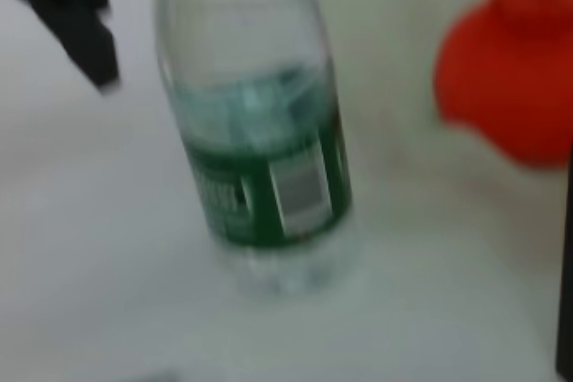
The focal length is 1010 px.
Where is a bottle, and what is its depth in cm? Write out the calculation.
Position in the image: (247, 67)
Edge pixels: (168, 93), (329, 53)
Span in pixels = sqrt((329 - 168)^2 + (93 - 53)^2) = 166 px
True span ≈ 5.7 cm
Distance from the camera = focal length * true span / span in pixels = 1010 * 5.7 / 166 = 34.7 cm
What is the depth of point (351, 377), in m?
0.375
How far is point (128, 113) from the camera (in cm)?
51.1
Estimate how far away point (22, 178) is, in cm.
48.0
